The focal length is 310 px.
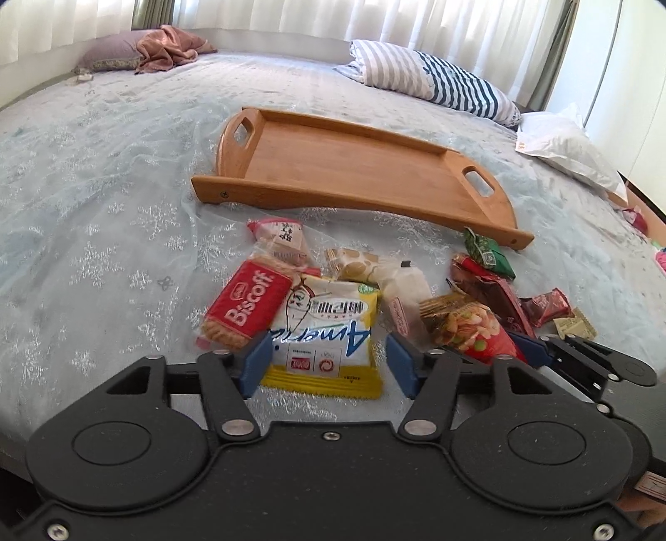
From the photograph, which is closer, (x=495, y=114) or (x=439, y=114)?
(x=439, y=114)

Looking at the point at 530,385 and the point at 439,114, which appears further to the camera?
the point at 439,114

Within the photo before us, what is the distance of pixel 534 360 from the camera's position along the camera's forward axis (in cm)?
16.2

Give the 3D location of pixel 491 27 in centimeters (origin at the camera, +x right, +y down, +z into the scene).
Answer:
(92.1, -136.0, 122.6)

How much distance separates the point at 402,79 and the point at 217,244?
3.824 feet

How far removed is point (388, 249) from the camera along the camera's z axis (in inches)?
10.29

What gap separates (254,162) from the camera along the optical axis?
327mm

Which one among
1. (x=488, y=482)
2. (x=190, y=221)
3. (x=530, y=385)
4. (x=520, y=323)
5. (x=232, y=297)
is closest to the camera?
(x=488, y=482)

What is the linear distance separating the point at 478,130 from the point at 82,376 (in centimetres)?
116.3

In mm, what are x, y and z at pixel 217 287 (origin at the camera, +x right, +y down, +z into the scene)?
(-74, 16, 192)

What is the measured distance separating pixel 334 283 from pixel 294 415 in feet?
0.281

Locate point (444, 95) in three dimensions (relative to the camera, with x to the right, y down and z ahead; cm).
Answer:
(48.4, -71.9, 114.1)

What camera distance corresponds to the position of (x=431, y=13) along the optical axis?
1.218m

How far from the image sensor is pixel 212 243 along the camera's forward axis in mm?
220

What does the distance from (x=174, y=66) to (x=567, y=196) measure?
1296mm

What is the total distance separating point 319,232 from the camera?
0.257 metres

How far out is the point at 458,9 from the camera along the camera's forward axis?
46.69 inches

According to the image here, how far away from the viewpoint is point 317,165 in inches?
13.86

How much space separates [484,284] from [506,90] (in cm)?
194.7

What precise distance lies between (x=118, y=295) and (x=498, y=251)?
313mm

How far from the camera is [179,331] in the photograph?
0.528 feet

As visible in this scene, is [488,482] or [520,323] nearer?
[488,482]

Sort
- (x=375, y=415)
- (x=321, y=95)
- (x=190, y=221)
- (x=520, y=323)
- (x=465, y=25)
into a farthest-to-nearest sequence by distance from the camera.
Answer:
(x=465, y=25) → (x=321, y=95) → (x=190, y=221) → (x=520, y=323) → (x=375, y=415)
